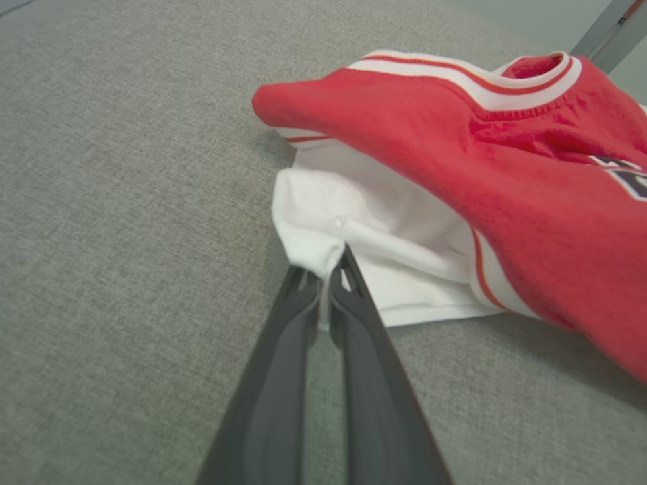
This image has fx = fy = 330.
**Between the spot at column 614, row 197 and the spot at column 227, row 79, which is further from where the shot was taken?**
The spot at column 227, row 79

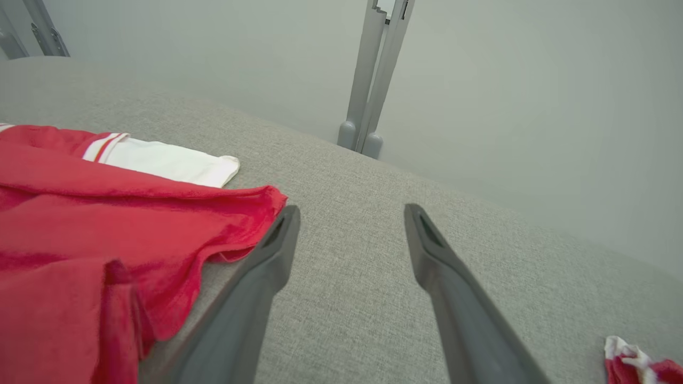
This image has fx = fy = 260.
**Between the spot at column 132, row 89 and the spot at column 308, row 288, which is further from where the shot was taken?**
The spot at column 132, row 89

